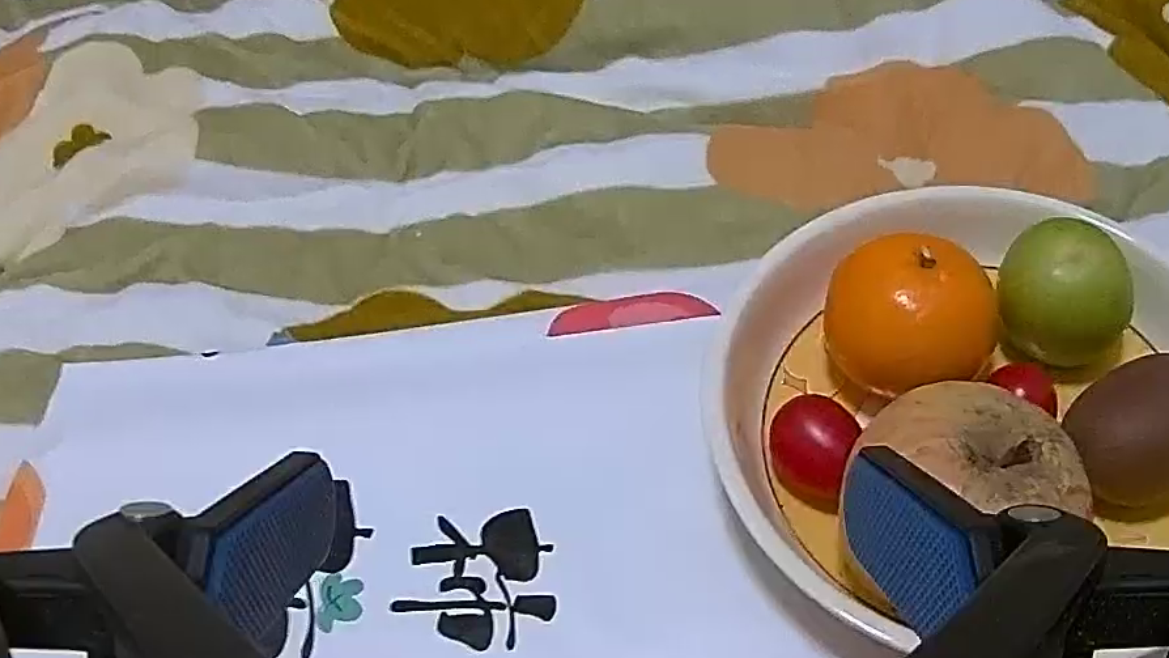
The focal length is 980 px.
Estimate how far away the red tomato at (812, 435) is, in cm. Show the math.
Physical size ≈ 3.1 cm
Edges: (793, 492), (826, 398)
Size in pixels = sqrt((826 - 793)^2 + (492 - 398)^2) = 100 px
Distance from the camera = focal length * physical size / size in pixels = 980 * 3.1 / 100 = 30.4 cm
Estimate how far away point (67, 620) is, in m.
0.086
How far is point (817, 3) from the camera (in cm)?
80.8
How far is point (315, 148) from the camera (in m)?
0.778
